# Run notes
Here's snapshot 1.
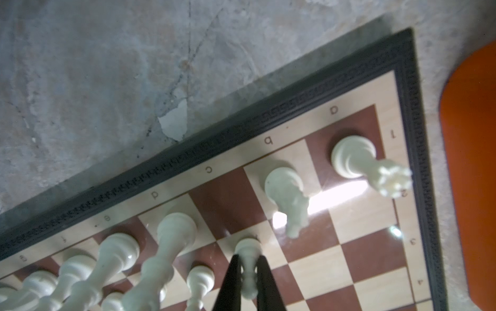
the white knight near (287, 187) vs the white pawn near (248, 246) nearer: the white knight
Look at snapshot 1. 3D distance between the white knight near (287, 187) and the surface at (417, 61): 7.1 centimeters
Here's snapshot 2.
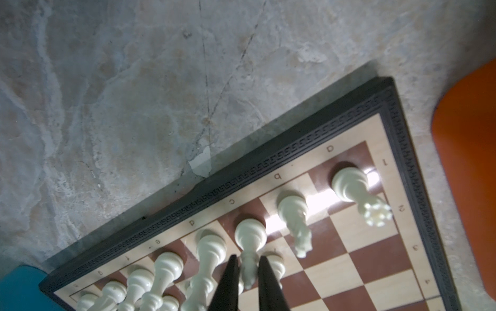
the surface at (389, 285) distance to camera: 12.0 centimeters
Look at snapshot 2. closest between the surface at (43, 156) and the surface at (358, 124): the surface at (358, 124)
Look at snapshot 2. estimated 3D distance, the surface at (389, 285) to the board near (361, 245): 4.1 centimeters
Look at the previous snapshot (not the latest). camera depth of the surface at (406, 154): 8.3 centimeters
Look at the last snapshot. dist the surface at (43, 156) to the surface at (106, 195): 4.6 centimeters
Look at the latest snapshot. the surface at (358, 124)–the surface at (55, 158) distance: 19.1 centimeters
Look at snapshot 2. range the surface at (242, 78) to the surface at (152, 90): 5.2 centimeters
